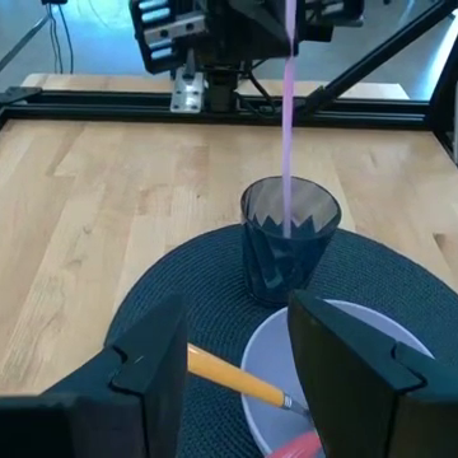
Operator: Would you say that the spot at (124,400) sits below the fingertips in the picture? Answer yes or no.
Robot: Yes.
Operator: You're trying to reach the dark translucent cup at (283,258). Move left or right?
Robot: The dark translucent cup at (283,258)? right.
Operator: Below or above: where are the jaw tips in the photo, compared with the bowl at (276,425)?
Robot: In the photo, the jaw tips are above the bowl at (276,425).
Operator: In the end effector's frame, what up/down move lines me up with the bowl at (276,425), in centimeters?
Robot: The up/down offset of the bowl at (276,425) from the tool axis, in the gripper frame, is 18.2 cm down.
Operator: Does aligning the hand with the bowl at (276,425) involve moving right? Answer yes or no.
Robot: yes
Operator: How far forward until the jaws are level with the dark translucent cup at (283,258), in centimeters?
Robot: Looks like 23.3 cm.
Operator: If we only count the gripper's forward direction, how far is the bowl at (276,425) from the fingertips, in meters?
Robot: Around 0.140 m to go.
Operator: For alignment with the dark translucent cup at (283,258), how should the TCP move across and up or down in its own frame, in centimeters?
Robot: It's 6.4 cm to the right and 8.8 cm down in the gripper's frame.
